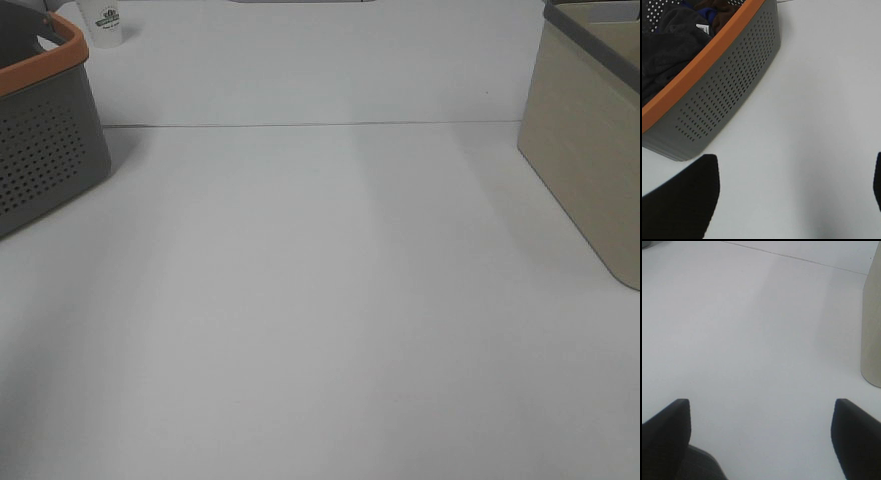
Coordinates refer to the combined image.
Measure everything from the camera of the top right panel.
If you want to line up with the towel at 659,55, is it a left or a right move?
Left for the towel at 659,55.
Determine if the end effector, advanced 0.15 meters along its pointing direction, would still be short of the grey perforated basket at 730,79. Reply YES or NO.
YES
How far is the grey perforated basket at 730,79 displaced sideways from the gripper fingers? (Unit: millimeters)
Roughly 103 millimeters left.
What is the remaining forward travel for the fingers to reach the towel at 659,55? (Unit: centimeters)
About 32.8 centimeters along the axis.
